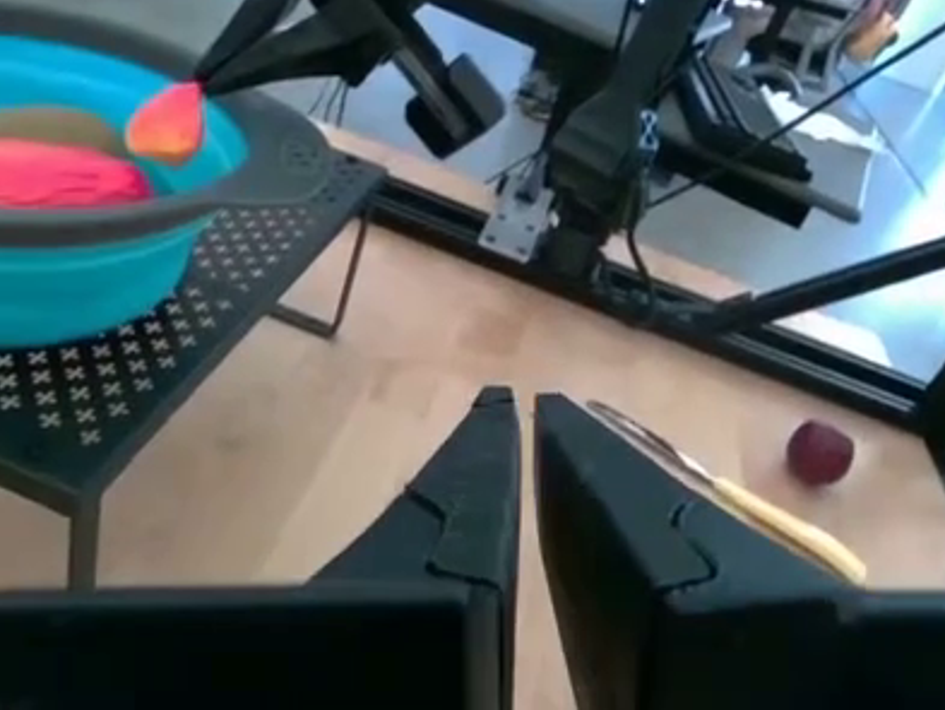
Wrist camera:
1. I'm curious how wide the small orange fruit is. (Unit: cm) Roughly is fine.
3 cm.
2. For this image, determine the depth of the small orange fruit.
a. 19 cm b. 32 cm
b
